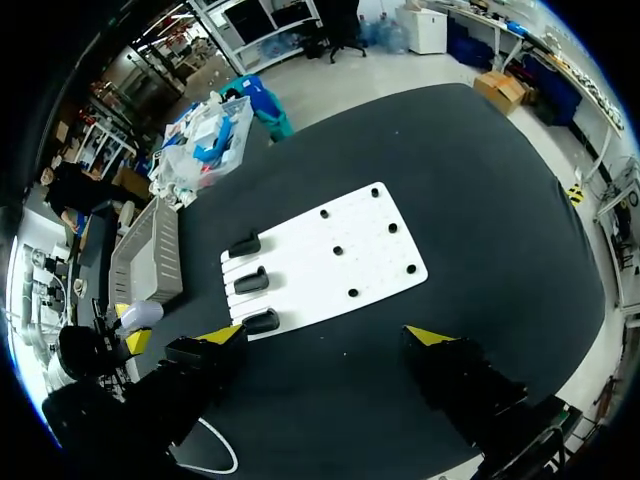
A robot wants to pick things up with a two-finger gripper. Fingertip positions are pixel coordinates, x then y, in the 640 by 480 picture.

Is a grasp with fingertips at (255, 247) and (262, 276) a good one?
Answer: No

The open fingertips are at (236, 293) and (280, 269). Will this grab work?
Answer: Yes

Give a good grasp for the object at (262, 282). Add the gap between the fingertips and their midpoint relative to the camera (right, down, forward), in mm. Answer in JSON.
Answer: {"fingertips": [[254, 269], [261, 299]], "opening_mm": 49, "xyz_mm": [-100, 50, 304]}

